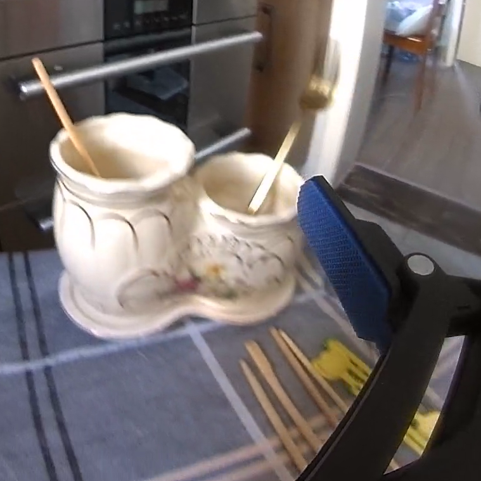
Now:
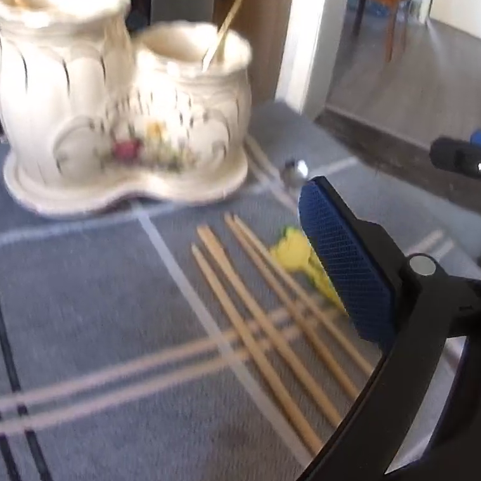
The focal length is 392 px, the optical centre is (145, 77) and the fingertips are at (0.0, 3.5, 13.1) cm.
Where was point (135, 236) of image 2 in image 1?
[187, 352]
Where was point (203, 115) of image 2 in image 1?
[260, 257]
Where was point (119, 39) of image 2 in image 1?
[183, 195]
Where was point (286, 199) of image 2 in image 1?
[328, 307]
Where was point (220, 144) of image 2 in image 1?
[274, 278]
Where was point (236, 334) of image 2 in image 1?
[279, 440]
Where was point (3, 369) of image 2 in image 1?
[70, 477]
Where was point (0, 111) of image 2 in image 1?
[62, 252]
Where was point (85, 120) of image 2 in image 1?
[150, 271]
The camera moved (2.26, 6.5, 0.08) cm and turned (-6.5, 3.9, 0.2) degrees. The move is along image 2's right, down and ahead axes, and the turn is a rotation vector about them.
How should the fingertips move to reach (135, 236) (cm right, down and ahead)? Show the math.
In image 1: (187, 352)
Lens distortion: too large to triangulate
Depth by eye ≈ 25.8 cm
Right of the camera ≈ -0.7 cm
Down from the camera ≈ 11.1 cm
Offset = (right, down, depth) - fingertips = (-0.7, 11.1, 25.8) - (0.0, 3.5, 13.1) = (-0.7, 7.6, 12.7) cm
Would closing now pinch that exact spot? no
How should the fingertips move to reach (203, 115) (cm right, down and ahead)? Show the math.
In image 1: (260, 257)
Lens distortion: too large to triangulate
Depth by eye ≈ 23.7 cm
Right of the camera = (x - centre x) · depth / focal length = (203 - 145) · 23.7 / 392 = 3.5 cm
Down from the camera = (y - centre y) · depth / focal length = (115 - 77) · 23.7 / 392 = 2.3 cm
Offset = (right, down, depth) - fingertips = (3.5, 2.3, 23.7) - (0.0, 3.5, 13.1) = (3.5, -1.2, 10.6) cm
Would closing now pinch that exact spot? no
